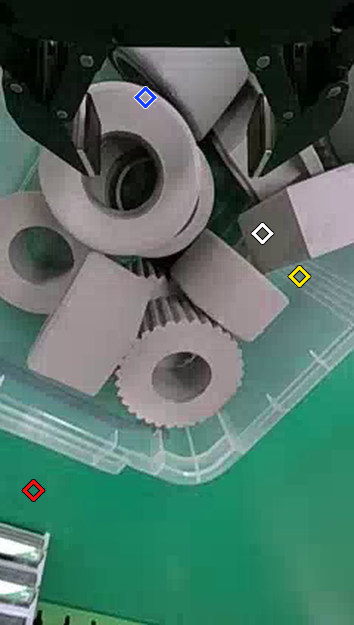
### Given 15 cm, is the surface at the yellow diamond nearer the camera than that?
No.

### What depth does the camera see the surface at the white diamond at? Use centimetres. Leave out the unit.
23.5

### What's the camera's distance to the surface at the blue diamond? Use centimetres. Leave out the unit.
17.8

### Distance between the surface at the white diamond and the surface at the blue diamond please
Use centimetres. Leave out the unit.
11.7

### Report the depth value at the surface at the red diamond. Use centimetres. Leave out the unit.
42.7

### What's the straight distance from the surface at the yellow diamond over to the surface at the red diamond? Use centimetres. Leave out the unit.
43.1

